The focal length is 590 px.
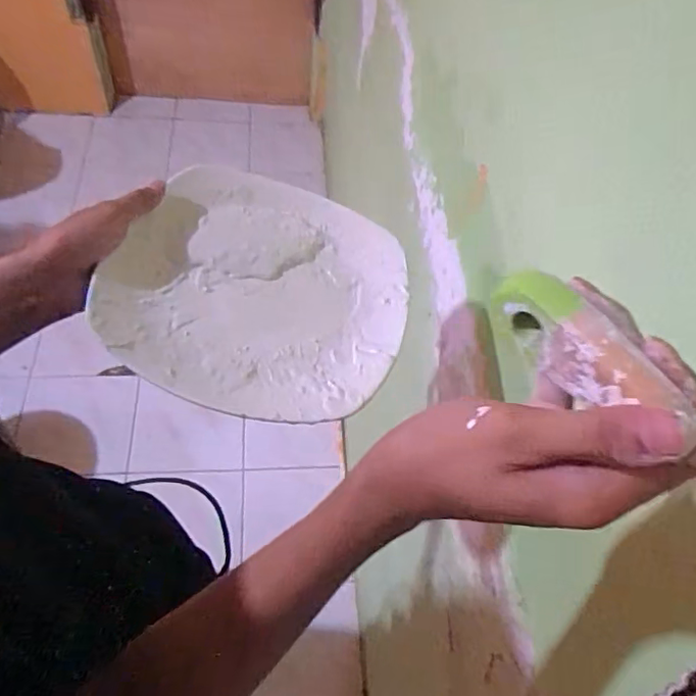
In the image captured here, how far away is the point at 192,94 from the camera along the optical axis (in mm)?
2380

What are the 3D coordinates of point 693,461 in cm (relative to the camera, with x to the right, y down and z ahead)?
(11.9, 3.9, 20.3)

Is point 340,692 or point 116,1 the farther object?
point 116,1

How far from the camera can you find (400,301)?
0.493m

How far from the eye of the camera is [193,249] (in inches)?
18.93

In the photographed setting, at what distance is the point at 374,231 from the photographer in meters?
0.532

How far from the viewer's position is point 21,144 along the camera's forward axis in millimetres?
2200

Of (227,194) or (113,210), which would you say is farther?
(227,194)

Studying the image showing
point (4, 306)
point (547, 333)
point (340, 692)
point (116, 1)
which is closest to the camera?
point (547, 333)

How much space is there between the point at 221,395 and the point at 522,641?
13.68 inches

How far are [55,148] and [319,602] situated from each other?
2409mm

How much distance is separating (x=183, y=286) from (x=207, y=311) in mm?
29

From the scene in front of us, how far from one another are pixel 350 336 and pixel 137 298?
0.547 feet

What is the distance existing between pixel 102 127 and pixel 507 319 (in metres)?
2.502

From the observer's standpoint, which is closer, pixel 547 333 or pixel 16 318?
pixel 547 333

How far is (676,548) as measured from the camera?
1.465 ft

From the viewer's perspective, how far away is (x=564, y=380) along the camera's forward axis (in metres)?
0.224

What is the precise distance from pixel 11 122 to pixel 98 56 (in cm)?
40.7

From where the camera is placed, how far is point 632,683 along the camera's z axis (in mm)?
360

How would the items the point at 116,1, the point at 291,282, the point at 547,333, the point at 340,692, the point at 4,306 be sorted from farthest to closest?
the point at 116,1, the point at 340,692, the point at 291,282, the point at 4,306, the point at 547,333

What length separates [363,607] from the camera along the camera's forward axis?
1.092 metres

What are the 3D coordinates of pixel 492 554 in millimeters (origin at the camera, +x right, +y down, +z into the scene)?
(143, 204, 582)

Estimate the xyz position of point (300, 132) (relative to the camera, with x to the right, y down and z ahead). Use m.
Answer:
(-0.201, -0.915, 2.494)
